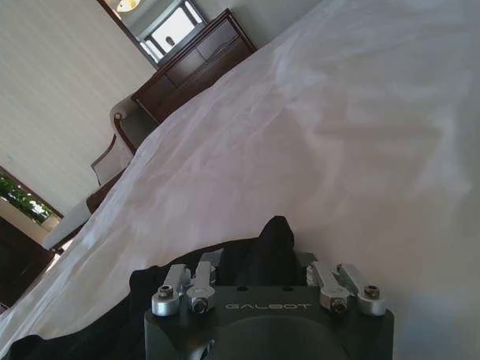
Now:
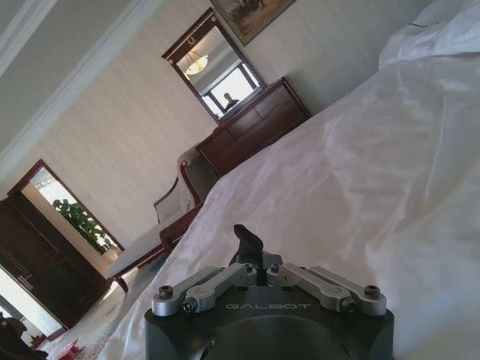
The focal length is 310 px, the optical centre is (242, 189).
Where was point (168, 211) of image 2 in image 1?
[108, 172]
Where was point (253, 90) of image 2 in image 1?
[194, 27]
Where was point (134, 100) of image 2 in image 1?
[49, 40]
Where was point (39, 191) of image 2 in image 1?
out of view
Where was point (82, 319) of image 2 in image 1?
[23, 295]
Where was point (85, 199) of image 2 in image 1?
[7, 164]
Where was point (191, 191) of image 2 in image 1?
[130, 148]
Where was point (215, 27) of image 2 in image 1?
out of view
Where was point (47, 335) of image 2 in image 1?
out of view
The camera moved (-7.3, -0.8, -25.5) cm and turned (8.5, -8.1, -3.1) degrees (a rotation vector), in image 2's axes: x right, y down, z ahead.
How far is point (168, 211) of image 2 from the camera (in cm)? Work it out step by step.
Same point in image 1: (108, 172)
Lens distortion: small
With the camera's turn undone = (108, 172) rotated by (-8.5, 8.1, 3.1) degrees = (157, 212)
Parallax in x = 157 - 168 = -11 px
Pixels from centre = 157 - 242 = -85 px
Depth = (focal length * move right - pixels from centre * move ahead) / parallax = (310 * (-7.3) - (-85) * (-25.5)) / (-11) = (-2263 - 2167.5) / (-11) = -4430.5 / (-11) = 402.8 cm
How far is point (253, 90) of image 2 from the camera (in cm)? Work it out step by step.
Same point in image 1: (194, 27)
Lens distortion: small
With the camera's turn undone = (194, 27) rotated by (-8.5, 8.1, 3.1) degrees = (247, 82)
Parallax in y = 82 - 90 = -8 px, too small to triangulate
Estimated depth: about 341.2 cm
